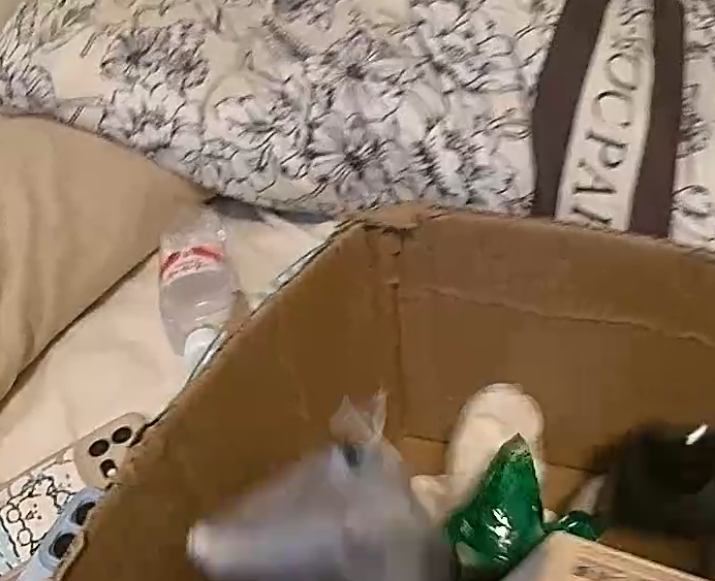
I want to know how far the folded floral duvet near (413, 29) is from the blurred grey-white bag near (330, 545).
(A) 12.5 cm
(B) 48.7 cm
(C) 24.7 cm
B
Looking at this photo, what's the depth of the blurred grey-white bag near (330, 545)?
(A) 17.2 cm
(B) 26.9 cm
A
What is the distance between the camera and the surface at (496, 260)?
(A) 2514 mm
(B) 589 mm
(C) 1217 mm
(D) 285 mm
D
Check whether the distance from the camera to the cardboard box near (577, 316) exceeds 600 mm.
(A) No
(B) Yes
A
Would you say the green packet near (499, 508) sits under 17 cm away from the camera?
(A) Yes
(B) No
B
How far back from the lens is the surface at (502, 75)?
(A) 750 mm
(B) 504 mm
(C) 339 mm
B
